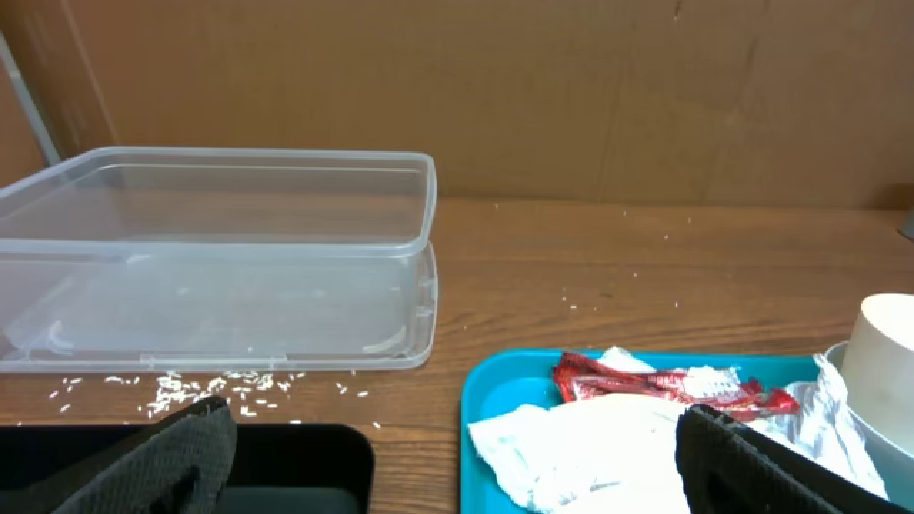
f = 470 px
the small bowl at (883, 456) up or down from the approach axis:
Down.
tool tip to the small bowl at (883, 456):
27.5cm.
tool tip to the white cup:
27.5cm.
